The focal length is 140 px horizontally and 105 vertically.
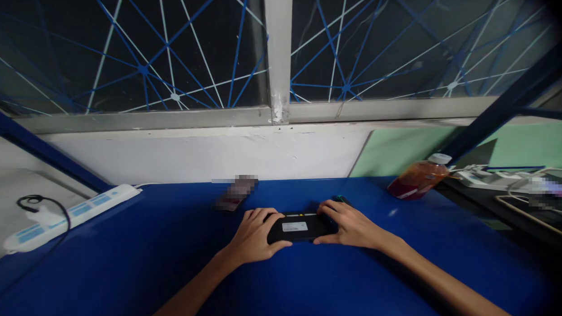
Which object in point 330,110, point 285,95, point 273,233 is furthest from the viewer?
point 330,110

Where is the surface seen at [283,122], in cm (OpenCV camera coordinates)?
(0.5, -14.3, 41.9)

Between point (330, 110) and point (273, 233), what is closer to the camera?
point (273, 233)

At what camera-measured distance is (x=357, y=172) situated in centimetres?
52.4

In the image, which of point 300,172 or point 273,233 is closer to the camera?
point 273,233

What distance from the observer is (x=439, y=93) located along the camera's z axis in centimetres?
44.9

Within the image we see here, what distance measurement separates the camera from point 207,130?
39.6 cm

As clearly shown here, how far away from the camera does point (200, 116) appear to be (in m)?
0.39

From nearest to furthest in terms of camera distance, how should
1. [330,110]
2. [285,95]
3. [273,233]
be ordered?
[273,233], [285,95], [330,110]

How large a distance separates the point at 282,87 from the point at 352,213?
1.356 ft

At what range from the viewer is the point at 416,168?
371 millimetres

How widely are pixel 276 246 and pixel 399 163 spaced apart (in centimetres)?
51.2

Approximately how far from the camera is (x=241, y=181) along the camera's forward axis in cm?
43.8

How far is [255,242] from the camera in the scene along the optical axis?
10.35 inches

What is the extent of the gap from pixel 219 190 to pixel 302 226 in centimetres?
25.0

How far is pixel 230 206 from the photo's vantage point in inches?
14.99

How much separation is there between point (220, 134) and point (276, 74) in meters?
0.24

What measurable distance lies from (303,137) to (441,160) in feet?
1.02

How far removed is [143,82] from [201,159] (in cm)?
29.2

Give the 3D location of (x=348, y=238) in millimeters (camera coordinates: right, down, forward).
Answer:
(126, 200, 276)

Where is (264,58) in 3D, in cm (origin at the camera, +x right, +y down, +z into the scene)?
(-3.9, -30.0, 31.0)

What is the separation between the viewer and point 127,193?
0.42 metres
